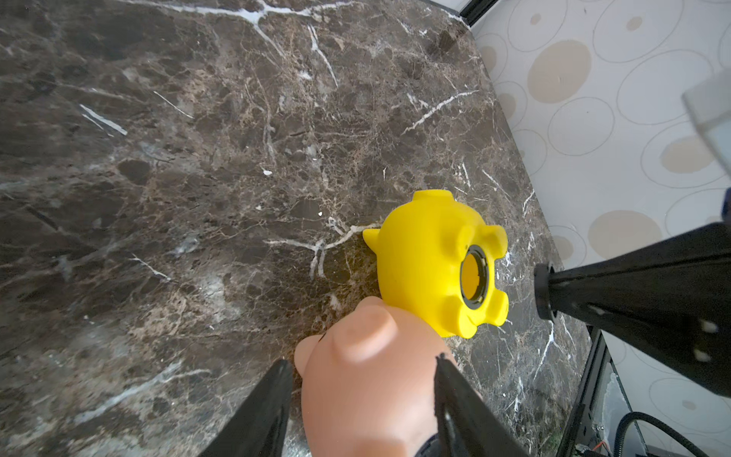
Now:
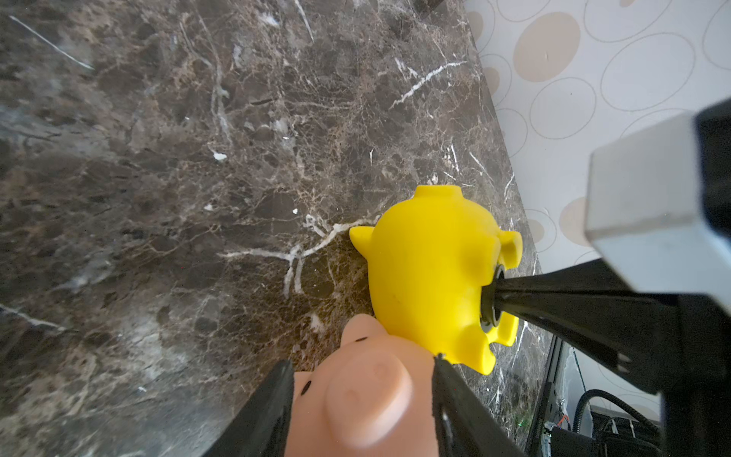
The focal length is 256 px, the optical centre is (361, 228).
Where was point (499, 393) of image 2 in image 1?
[518, 402]
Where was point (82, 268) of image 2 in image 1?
[182, 242]
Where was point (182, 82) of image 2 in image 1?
[245, 123]
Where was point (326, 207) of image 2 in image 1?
[344, 212]
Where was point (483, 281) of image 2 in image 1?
[459, 259]
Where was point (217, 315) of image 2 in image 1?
[262, 285]
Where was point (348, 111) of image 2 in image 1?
[365, 137]
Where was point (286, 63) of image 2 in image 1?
[316, 105]
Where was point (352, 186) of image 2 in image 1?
[367, 196]
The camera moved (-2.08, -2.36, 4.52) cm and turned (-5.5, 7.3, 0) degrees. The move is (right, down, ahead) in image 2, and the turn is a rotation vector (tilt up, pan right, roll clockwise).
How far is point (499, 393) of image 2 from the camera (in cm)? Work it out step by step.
In image 1: (518, 402)
Lens distortion: small, but non-square pixels can throw off triangulation
Depth ≈ 34.6 cm
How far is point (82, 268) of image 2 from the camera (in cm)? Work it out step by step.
In image 1: (182, 242)
Lens distortion: small
With the camera's turn undone = (182, 242) rotated by (5.5, -7.3, 0) degrees = (129, 218)
Parallax in y = 218 - 268 = -50 px
Pixels from centre = 218 - 228 = -10 px
Depth = (focal length · move down - pixels from centre · move ahead) / parallax = (256 · (-2.36) - (-10) · 4.52) / (-50) = (-604.16 - (-45.2)) / (-50) = -558.96 / (-50) = 11.2 cm
